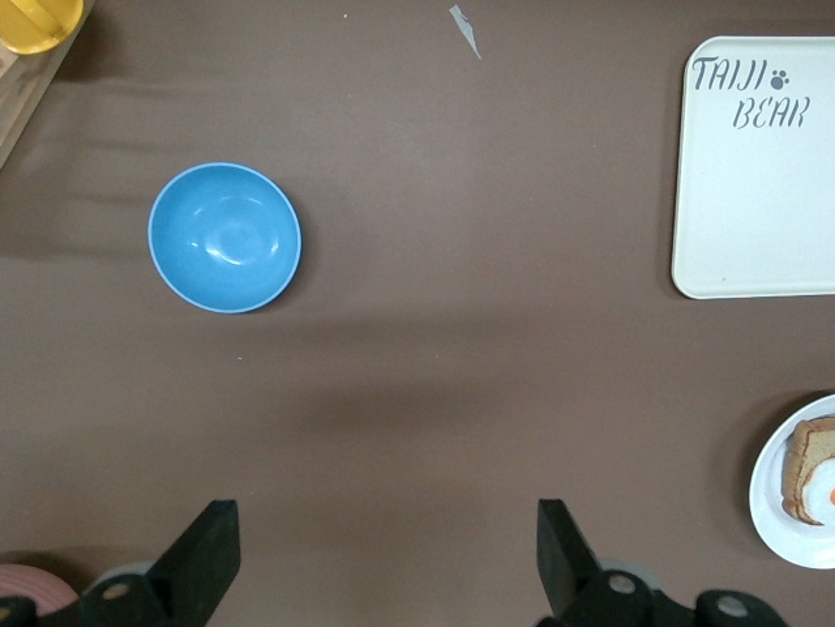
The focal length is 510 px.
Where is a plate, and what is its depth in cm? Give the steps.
Position in the image: (754, 199)
Endpoints: (753, 37), (753, 295)
Size in pixels = 295 − 37 = 258 px
Actual size ≈ 26.4 cm
Depth = focal length × actual size / size in pixels = 510 × 26.4 / 258 = 52.2 cm
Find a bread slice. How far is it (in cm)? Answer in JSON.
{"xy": [813, 438], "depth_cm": 54.8}
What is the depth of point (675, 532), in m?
0.607
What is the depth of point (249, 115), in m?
0.482
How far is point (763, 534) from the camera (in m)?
0.592
